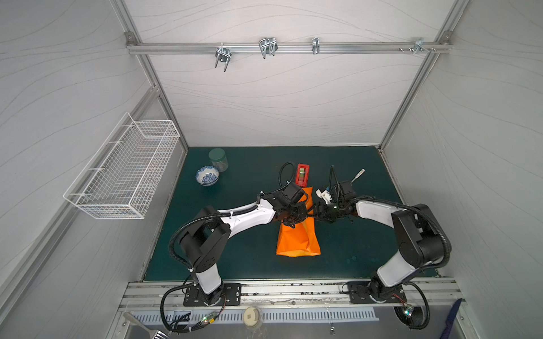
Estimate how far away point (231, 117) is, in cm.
109.9
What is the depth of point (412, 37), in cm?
84.2
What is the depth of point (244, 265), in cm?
81.7
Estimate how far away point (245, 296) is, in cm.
76.0
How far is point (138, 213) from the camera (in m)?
0.584
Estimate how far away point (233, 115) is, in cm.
110.0
